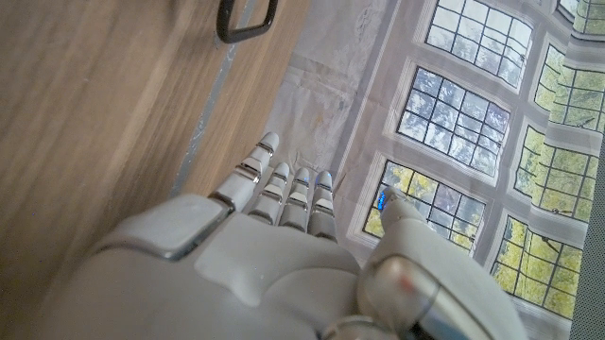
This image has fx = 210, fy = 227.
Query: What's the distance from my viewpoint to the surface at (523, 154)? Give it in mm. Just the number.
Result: 537
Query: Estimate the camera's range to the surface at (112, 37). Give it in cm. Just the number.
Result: 11.2
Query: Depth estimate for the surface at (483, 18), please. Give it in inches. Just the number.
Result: 21.6
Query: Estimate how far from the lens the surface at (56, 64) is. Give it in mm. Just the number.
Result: 94
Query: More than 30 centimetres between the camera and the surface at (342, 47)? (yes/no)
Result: Yes.
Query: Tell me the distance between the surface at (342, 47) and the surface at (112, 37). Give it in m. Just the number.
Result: 0.509
